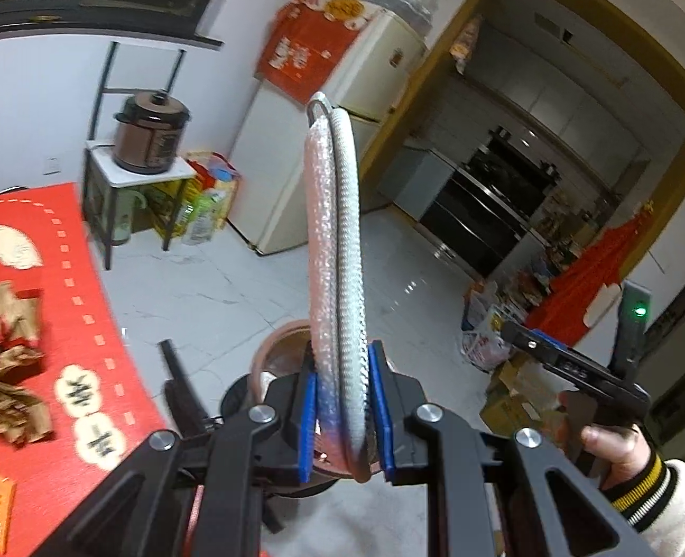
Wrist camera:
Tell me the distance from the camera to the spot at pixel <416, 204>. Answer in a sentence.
The spot at pixel <416, 204> has a depth from the camera of 3148 mm.

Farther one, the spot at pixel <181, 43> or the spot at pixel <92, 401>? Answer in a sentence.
From the camera's viewpoint, the farther of the spot at pixel <181, 43> and the spot at pixel <92, 401> is the spot at pixel <181, 43>.

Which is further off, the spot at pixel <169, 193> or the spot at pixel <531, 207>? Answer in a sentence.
Given the spot at pixel <169, 193> and the spot at pixel <531, 207>, the farther one from the lens is the spot at pixel <531, 207>.

